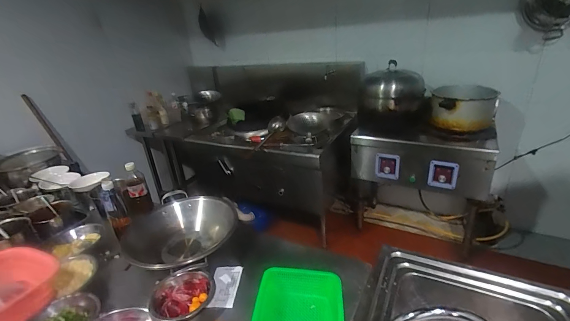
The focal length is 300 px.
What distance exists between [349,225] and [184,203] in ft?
5.506

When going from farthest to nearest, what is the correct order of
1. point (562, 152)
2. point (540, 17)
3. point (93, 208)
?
point (562, 152) → point (540, 17) → point (93, 208)

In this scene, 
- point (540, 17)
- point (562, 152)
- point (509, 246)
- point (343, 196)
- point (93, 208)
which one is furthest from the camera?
point (343, 196)

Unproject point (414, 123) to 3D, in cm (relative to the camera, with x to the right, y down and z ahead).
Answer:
(81.8, -23.4, 187.2)

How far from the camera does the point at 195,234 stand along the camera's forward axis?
3.514 feet

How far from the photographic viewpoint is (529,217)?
86.86 inches

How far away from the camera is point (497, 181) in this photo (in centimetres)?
223.5

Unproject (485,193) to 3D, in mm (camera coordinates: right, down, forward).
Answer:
(1145, 186, 1691)

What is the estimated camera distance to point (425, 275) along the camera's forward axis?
874 millimetres

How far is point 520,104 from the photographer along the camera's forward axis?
6.634 ft

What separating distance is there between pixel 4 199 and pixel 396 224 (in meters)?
2.396

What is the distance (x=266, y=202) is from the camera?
2218 mm

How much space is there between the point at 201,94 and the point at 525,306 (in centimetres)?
244.3

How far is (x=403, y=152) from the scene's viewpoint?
1853 mm

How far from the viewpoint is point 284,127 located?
2084mm

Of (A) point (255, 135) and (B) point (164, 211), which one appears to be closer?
(B) point (164, 211)

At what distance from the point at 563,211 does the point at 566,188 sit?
173 mm

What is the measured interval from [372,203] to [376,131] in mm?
898

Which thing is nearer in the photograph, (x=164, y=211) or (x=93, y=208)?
(x=164, y=211)

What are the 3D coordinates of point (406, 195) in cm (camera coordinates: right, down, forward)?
(105.5, 30.4, 256.5)

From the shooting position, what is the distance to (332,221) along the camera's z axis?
247.3cm

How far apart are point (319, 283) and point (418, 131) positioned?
149.5 cm

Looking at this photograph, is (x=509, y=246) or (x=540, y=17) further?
(x=509, y=246)
